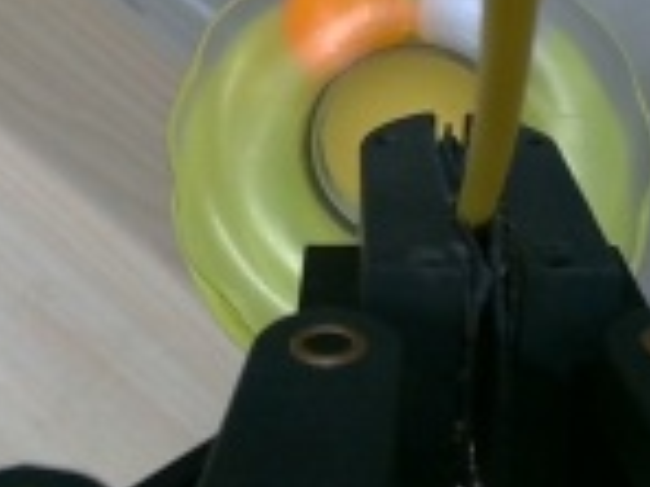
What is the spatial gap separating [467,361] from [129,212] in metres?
0.372

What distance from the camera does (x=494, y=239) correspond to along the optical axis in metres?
0.093

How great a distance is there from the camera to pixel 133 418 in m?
0.447

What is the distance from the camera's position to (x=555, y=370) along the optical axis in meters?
0.082

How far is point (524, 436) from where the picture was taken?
0.276 ft

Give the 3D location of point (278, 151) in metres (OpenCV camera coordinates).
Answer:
(-0.008, -0.016, 0.161)

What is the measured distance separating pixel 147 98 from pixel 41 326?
0.115 meters

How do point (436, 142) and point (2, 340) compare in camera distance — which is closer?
point (436, 142)

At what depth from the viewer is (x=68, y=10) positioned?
1.459 ft

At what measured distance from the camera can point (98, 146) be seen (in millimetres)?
446

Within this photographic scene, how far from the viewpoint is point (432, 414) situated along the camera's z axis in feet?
0.284

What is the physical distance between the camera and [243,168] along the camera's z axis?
0.161 meters

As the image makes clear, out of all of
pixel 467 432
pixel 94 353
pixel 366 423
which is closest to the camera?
pixel 366 423

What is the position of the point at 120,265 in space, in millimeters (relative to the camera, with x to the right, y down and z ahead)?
(-93, 9, 446)

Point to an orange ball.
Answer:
(344, 10)

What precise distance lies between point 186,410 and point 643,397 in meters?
0.393

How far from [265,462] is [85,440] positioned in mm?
405
